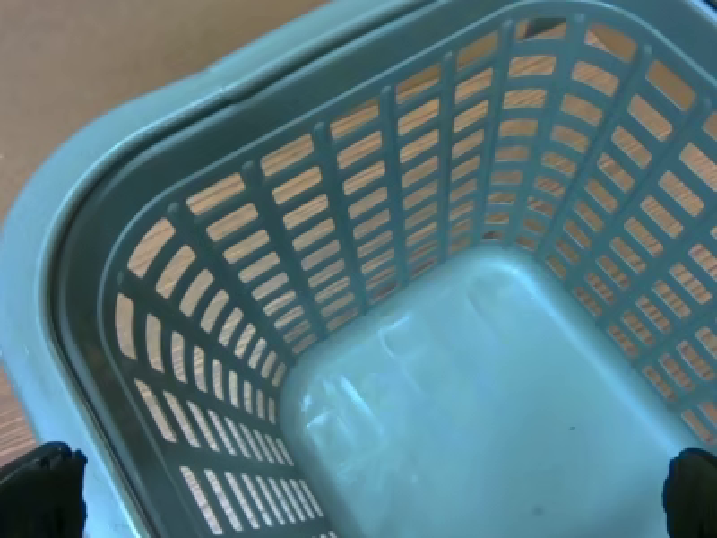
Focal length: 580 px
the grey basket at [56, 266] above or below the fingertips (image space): above
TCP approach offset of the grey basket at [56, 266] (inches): 3
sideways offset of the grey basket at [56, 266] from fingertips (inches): left by 4
